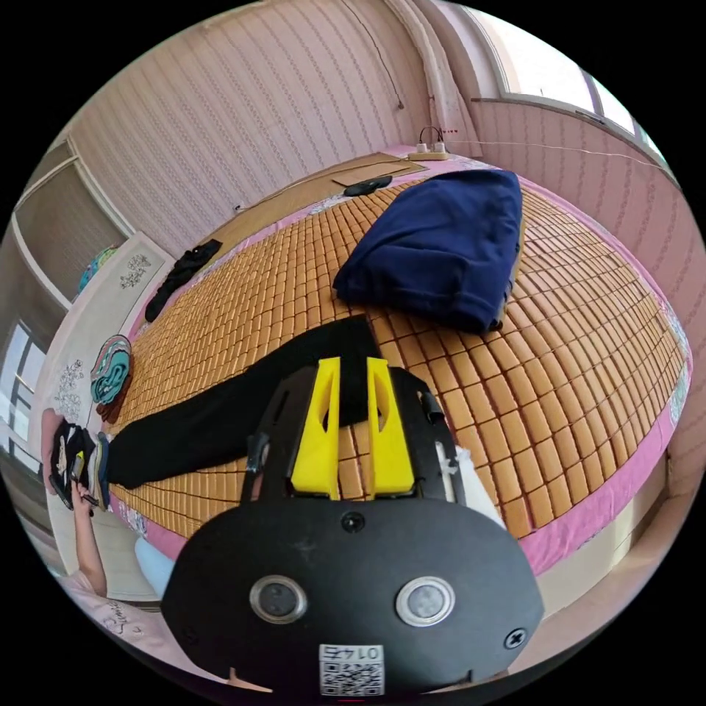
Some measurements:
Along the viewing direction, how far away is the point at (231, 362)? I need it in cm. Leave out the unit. 34.3
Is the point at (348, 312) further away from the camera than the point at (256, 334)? no
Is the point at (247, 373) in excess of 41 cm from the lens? no
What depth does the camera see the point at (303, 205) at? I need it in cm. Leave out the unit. 71.0
